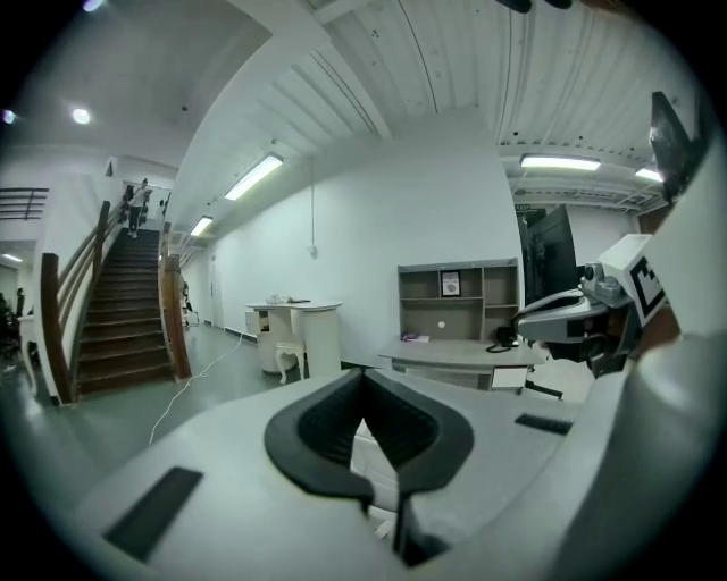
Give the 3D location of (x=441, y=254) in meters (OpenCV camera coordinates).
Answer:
(0.653, -0.278, 1.300)

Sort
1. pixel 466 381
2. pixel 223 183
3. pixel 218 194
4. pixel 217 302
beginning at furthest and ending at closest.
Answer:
pixel 217 302, pixel 218 194, pixel 223 183, pixel 466 381

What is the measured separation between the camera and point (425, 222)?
134.1 cm

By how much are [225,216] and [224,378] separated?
136.98 inches

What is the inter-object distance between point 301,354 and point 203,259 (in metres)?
5.322

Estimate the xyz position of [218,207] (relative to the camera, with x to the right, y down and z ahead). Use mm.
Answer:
(-2839, -1640, 2643)

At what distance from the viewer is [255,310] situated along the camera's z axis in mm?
1622

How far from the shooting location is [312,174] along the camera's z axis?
1917 mm

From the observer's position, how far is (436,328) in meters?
1.328

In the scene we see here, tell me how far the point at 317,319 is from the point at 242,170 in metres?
2.428

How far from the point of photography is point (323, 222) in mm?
1854

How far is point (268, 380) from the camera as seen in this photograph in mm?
1486

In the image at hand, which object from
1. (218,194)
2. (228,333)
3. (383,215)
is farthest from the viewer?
(228,333)

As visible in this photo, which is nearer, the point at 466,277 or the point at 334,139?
the point at 466,277

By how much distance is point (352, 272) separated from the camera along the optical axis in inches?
66.86

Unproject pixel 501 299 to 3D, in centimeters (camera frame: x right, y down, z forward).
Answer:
(107.0, 7.7, 108.7)

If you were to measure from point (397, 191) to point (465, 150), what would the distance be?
736mm

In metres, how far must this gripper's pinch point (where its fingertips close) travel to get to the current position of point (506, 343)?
1.323

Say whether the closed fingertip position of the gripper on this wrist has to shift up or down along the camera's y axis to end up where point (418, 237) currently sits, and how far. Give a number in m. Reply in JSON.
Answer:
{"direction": "up", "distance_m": 0.489}

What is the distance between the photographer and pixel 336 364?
57.44 inches

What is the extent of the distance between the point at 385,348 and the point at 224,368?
1.973 m

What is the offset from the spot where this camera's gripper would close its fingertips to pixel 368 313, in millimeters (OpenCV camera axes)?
(67, 188, 1525)

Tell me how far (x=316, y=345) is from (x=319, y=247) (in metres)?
1.085

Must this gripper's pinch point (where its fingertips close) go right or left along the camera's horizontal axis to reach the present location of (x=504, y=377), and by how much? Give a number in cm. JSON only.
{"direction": "right", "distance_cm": 82.8}

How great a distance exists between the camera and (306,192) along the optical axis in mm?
1973

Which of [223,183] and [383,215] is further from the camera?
[223,183]
